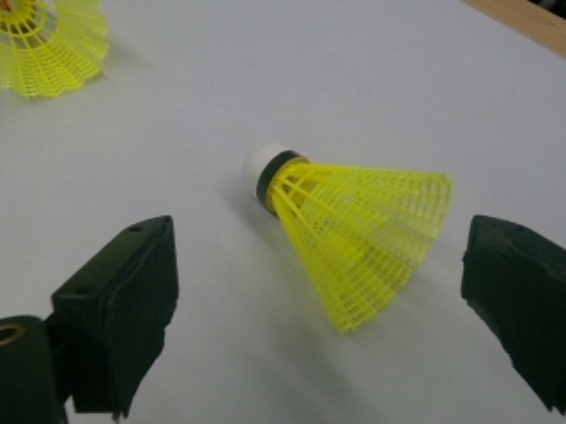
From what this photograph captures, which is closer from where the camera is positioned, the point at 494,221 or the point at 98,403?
the point at 98,403

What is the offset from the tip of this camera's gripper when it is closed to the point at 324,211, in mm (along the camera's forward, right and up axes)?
(26, 5, 9)

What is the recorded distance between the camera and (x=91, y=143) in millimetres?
180

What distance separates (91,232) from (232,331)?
71 mm

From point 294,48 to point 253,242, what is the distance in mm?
137

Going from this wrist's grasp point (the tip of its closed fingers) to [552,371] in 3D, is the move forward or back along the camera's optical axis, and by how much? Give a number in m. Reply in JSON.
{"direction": "back", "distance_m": 0.042}

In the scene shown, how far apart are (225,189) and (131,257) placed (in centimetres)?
10.1

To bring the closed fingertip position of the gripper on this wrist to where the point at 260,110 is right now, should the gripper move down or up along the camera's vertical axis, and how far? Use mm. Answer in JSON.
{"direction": "up", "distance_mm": 63}

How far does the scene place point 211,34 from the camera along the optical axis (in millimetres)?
234

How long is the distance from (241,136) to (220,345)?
0.334 ft

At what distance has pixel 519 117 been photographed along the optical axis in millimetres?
228

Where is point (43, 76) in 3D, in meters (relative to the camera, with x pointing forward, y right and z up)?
(0.195, -0.122, 0.069)

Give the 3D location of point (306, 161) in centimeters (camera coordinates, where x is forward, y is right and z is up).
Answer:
(15.6, 1.0, 2.0)

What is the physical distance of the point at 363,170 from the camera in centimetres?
13.4

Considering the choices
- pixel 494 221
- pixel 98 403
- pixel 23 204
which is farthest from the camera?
pixel 23 204

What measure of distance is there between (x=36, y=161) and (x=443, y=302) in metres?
0.187

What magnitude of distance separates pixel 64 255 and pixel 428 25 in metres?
0.267

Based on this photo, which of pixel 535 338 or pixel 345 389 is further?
pixel 345 389

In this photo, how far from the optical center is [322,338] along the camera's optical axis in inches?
5.67

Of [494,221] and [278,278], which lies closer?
[494,221]

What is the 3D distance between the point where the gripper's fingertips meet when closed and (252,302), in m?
0.049

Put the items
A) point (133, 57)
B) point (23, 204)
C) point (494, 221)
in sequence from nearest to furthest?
point (494, 221), point (23, 204), point (133, 57)

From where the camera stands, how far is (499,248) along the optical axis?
0.083m

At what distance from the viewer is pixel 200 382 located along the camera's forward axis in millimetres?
131

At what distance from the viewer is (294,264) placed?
15.9cm

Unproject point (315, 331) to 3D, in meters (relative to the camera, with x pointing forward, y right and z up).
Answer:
(0.145, 0.012, -0.045)

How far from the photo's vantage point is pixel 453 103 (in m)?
0.227
